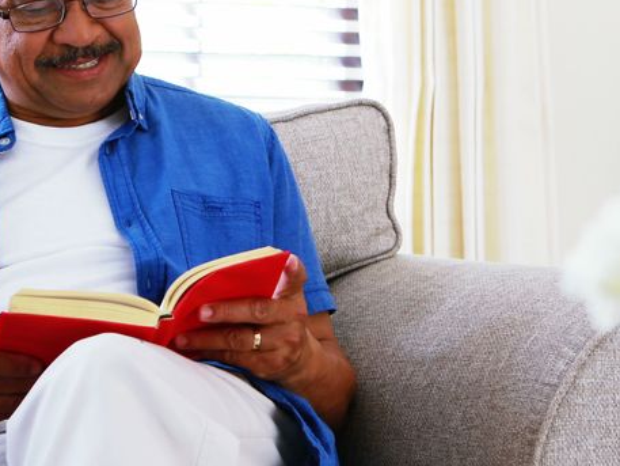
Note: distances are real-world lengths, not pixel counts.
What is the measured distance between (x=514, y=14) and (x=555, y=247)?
0.52 m

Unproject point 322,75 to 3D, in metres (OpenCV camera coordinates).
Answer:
(0.03, -0.36, 3.19)

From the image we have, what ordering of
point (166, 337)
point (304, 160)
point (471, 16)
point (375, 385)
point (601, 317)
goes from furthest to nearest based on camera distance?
point (471, 16) → point (304, 160) → point (375, 385) → point (166, 337) → point (601, 317)

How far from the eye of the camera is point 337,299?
6.35 feet

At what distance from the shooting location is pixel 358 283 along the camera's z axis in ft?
6.34

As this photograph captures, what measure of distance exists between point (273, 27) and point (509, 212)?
0.68m

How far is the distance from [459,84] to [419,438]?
5.05 ft

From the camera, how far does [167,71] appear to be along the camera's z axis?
310cm

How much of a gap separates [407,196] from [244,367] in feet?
4.94

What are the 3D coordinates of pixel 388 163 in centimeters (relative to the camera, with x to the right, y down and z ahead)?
(12, -10, 209)

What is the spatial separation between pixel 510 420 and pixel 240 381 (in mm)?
291

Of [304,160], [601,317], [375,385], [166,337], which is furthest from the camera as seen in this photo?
[304,160]

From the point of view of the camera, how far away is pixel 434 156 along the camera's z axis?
301 cm

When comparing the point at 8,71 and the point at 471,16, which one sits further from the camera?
the point at 471,16

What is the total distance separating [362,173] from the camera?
2.07 metres

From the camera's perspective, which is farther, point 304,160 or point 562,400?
point 304,160

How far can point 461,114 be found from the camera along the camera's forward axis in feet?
9.90

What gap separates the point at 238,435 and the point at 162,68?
1743mm

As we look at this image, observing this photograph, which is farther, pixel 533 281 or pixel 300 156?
pixel 300 156

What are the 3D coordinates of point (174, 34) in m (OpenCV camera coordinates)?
(-0.29, -0.43, 3.10)

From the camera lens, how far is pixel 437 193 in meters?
3.00

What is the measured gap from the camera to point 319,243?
1.99 metres

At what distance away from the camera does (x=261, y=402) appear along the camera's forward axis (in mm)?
1528
